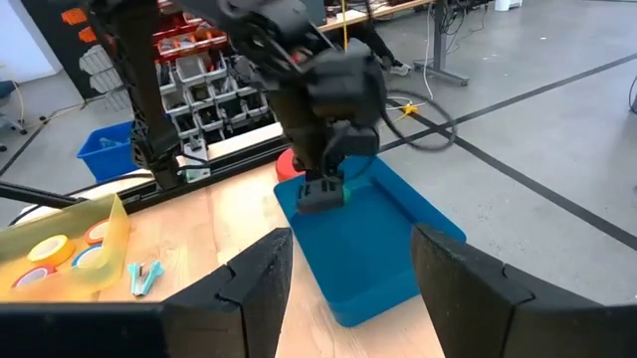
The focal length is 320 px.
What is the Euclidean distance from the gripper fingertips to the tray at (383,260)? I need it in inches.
The gap is 14.7 inches.
